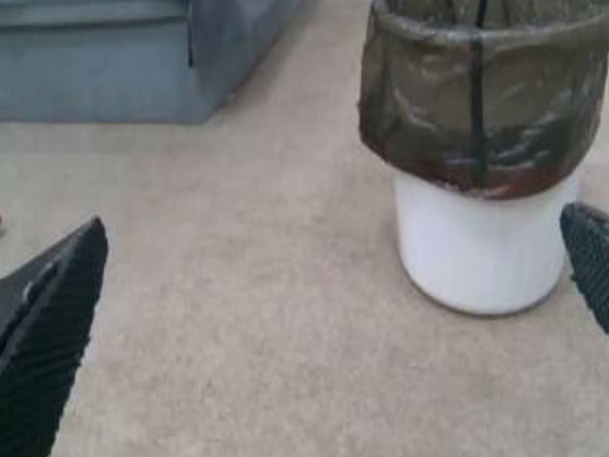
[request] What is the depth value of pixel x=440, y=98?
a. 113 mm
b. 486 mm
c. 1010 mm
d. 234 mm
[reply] b.
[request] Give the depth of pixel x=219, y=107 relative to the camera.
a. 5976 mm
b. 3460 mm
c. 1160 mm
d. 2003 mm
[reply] c.
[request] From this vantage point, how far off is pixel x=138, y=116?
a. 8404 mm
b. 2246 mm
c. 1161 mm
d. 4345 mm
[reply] c.
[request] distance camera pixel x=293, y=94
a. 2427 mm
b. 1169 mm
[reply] b.
